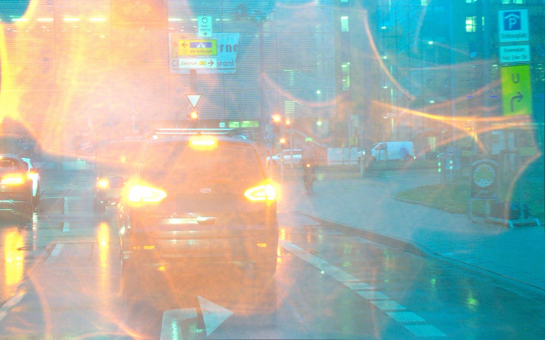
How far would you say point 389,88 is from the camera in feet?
57.3

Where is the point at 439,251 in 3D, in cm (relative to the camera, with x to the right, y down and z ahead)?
(298, 148, 1713)

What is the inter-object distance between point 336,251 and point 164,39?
30.5m

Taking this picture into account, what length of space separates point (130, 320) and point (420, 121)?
838cm

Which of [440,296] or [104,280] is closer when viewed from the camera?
[104,280]

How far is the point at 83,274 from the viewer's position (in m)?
10.4

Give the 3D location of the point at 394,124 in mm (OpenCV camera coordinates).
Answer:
(2195, -735, 17258)

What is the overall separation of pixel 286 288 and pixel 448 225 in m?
7.12

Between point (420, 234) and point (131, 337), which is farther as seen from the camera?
point (420, 234)

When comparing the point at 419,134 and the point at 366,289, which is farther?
the point at 419,134

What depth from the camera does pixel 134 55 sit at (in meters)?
40.1

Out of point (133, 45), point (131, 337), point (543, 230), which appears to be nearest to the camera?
point (131, 337)

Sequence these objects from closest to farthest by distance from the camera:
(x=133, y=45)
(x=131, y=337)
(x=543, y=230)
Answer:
(x=131, y=337), (x=543, y=230), (x=133, y=45)

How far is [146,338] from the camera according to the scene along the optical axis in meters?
10.5

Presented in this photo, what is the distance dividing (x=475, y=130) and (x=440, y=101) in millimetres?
794

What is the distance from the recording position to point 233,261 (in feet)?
34.7

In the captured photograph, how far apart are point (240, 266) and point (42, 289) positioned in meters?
2.30

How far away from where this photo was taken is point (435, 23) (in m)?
17.1

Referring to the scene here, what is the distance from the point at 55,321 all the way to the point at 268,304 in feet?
7.83

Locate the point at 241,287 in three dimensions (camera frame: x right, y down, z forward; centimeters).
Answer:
(-32, 131, 1062)

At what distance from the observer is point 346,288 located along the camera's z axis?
10849 mm

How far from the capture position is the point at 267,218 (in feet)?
35.2

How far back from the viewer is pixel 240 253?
10.7 metres
